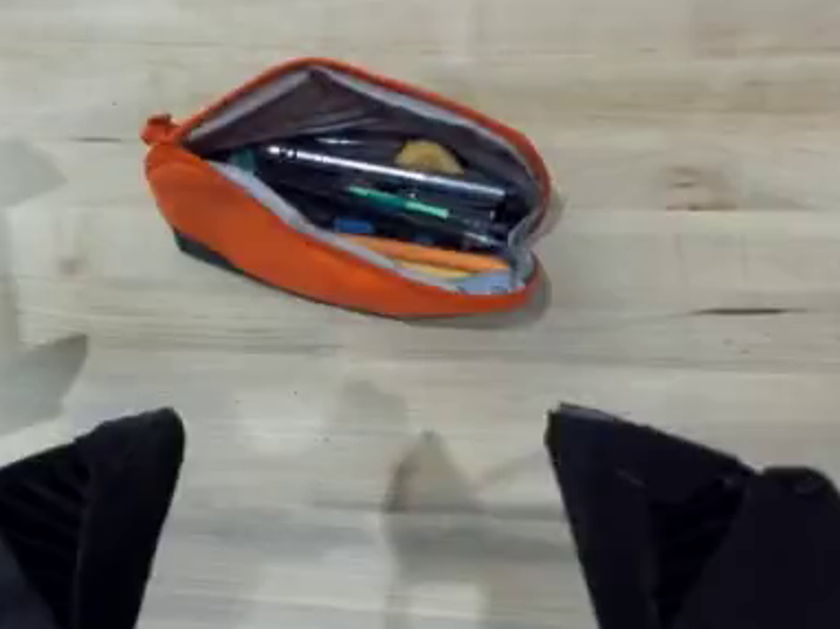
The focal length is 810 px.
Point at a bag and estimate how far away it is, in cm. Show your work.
Position in the image: (245, 229)
Edges: (147, 121), (529, 248)
Apparent size = √((529 - 147)² + (248 - 121)²) = 403 px
Real size ≈ 21.5 cm
Depth = focal length × real size / apparent size = 810 × 21.5 / 403 = 43.2 cm
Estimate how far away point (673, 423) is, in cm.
44.6
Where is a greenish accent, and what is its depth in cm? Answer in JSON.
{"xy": [410, 205], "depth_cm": 44.7}
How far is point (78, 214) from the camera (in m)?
0.52
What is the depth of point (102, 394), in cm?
50.0
